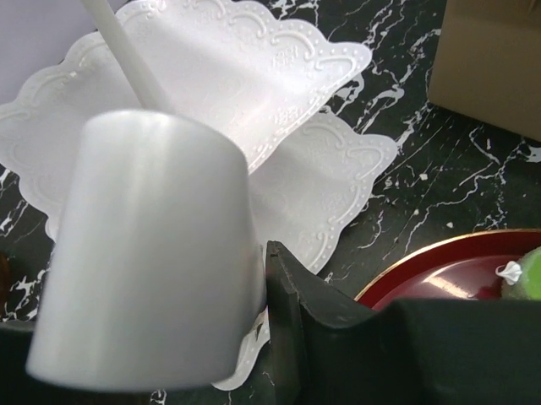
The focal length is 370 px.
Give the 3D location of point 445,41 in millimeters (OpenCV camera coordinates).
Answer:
(135, -125, 296)

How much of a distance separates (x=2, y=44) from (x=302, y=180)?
0.47 metres

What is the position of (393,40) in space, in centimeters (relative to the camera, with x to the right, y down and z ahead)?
(13.5, -17.9, 41.8)

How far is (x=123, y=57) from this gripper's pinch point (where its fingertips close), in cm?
12.4

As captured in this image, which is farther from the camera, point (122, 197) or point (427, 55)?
point (427, 55)

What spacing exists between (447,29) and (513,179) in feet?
0.44

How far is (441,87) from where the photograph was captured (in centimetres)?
33.5

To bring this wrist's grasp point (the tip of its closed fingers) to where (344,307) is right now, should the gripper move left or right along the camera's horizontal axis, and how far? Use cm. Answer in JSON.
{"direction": "right", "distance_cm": 3.7}

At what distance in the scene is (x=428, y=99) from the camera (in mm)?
357

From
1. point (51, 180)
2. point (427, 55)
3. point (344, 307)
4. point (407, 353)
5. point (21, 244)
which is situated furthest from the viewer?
point (427, 55)

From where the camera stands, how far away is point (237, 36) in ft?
0.82

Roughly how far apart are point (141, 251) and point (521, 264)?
0.27m

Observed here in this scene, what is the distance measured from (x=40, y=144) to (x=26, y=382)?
0.752ft

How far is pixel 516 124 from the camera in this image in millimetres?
321

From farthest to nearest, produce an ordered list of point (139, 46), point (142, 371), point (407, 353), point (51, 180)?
1. point (139, 46)
2. point (51, 180)
3. point (142, 371)
4. point (407, 353)

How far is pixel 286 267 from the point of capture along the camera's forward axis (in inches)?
4.35

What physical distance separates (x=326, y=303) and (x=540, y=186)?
1.013 ft

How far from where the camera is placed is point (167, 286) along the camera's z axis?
0.07 meters

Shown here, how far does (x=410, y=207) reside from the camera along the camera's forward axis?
1.048 ft

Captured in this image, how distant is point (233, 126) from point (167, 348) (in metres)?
0.16

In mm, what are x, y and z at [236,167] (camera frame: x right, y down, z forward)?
(-8, -8, 88)

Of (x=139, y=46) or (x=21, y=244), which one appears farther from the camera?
(x=21, y=244)

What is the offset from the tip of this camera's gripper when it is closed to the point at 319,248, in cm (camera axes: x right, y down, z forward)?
(5.9, 1.8, 14.9)

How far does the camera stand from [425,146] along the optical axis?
0.35m

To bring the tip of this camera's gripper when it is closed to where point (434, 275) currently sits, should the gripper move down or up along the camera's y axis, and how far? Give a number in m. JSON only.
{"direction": "down", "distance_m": 0.036}

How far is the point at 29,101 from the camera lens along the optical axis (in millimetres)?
246

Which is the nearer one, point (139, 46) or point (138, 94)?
point (138, 94)
